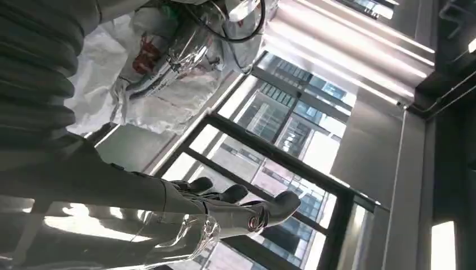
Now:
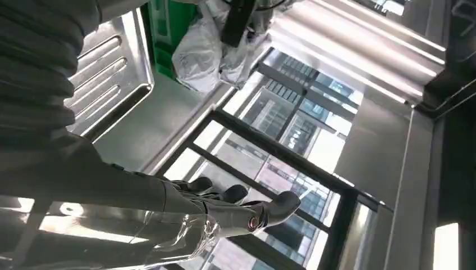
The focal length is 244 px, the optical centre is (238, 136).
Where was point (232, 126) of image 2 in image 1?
[227, 129]
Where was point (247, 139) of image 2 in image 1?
[242, 142]
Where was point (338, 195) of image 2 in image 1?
[334, 196]
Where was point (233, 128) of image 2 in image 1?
[228, 131]
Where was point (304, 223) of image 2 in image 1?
[300, 225]
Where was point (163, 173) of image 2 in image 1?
[160, 176]
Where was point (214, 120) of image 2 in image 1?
[210, 123]
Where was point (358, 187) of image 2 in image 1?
[354, 187]
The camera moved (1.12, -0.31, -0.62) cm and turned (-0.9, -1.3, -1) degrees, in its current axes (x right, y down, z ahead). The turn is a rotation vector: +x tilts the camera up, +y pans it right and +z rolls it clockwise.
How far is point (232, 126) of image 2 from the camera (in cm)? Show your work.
Same point in image 1: (227, 129)
Lens distortion: small
Corrected for the turn = (227, 129) rotated by (0.9, 1.3, 1) degrees = (233, 125)
Parallax in x = 233 - 232 = 1 px, too small to triangulate
Estimated depth ≈ 361.1 cm
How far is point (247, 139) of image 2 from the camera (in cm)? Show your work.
Same point in image 1: (242, 142)
Lens distortion: small
Corrected for the turn = (242, 142) rotated by (0.9, 1.3, 1) degrees = (247, 138)
Parallax in y = 138 - 139 = -1 px, too small to triangulate
Estimated depth ≈ 358.3 cm
